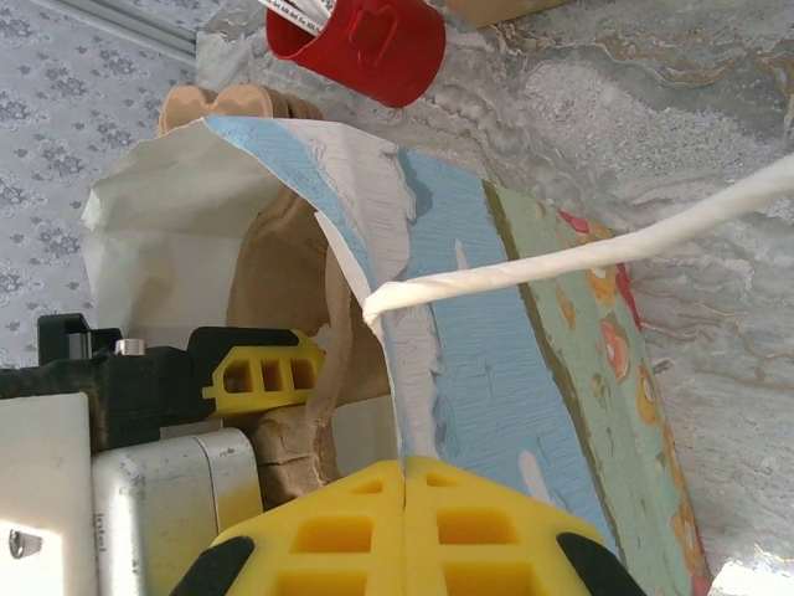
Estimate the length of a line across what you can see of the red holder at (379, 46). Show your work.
Physical size ≈ 13.9 cm
Opposite edges: (273, 54), (443, 54)
Size in the image = 443 - 273 = 170 px
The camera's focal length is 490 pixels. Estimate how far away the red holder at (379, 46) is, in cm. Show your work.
Distance from the camera = focal length · physical size / size in the image = 490 · 13.9 / 170 = 40.1 cm
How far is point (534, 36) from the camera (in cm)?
35.2
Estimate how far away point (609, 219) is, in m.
0.309
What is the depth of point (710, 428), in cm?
26.7
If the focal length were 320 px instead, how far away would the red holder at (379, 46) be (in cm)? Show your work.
Distance from the camera = focal length · physical size / size in the image = 320 · 13.9 / 170 = 26.2 cm
